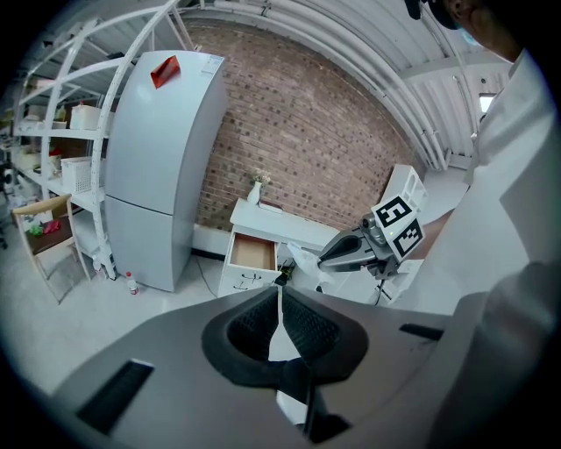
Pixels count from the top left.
More than 1.7 meters between the camera and the drawer at <252, 253>? Format: JSON
Answer: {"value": false}
More than 0.5 meters between the camera and pixel <301, 126>? Format: JSON
Answer: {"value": true}
More than 0.75 meters between the camera and pixel <260, 146>? Format: JSON
Answer: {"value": true}
